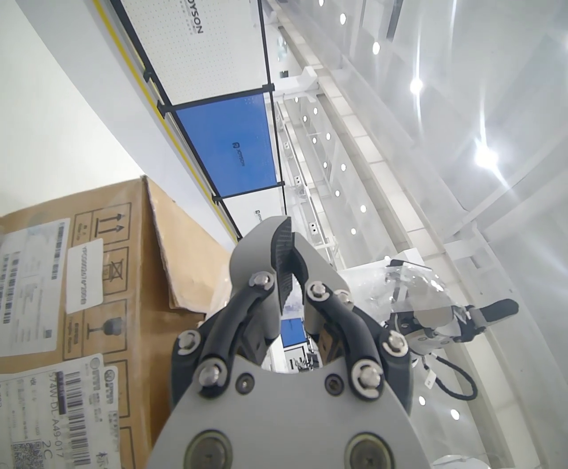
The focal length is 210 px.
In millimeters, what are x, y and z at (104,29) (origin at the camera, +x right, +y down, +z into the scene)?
(-1284, -1413, 1286)

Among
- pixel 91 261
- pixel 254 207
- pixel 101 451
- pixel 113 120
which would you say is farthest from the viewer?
pixel 254 207

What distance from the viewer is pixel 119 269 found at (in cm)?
14.3

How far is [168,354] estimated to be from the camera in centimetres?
14.7

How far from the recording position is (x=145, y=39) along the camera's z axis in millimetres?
1566

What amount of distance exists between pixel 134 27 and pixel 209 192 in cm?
188.4

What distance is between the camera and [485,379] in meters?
3.393

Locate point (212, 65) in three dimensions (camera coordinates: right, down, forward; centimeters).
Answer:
(-69.1, -151.4, 182.1)

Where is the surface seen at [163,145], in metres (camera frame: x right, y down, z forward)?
(-1.194, -0.851, 1.961)

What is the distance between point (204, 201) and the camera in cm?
281.0

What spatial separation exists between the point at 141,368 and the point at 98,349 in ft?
0.105

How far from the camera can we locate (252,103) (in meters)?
2.172

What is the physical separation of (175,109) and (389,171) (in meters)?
4.829

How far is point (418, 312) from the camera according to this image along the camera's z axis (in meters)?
0.230

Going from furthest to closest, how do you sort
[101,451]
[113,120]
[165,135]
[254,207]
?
[254,207]
[165,135]
[113,120]
[101,451]

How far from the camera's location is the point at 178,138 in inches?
93.20

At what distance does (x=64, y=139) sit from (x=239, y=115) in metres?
2.327

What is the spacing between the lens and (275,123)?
2.469 meters

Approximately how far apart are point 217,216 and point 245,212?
1.708 feet

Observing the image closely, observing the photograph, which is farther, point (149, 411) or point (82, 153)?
point (82, 153)

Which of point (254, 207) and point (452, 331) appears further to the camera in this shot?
point (254, 207)

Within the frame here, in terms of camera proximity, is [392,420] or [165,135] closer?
[392,420]

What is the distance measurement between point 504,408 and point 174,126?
6.581 m
